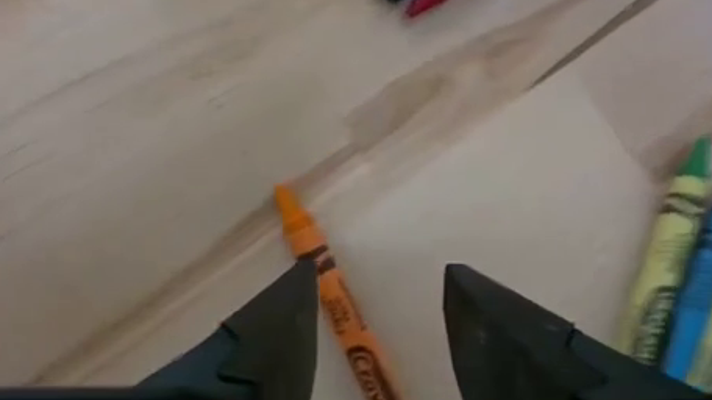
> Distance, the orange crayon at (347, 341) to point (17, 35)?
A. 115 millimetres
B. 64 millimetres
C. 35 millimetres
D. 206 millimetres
A
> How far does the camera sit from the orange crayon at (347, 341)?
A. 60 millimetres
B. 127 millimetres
B
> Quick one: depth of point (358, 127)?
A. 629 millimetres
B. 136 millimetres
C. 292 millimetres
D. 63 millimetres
B
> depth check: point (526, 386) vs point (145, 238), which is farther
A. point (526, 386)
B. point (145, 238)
B
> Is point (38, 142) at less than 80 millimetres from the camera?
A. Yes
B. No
B
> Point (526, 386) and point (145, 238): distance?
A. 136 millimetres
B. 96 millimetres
B
